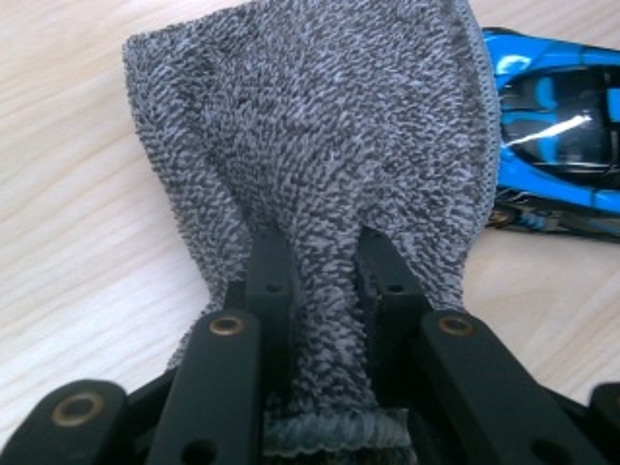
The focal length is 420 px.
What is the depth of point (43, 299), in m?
0.142
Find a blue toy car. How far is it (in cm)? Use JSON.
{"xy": [591, 183], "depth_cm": 12.9}
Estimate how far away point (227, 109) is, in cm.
11.1
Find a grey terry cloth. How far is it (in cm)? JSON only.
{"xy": [314, 111], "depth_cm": 10.8}
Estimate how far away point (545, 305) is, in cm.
14.3
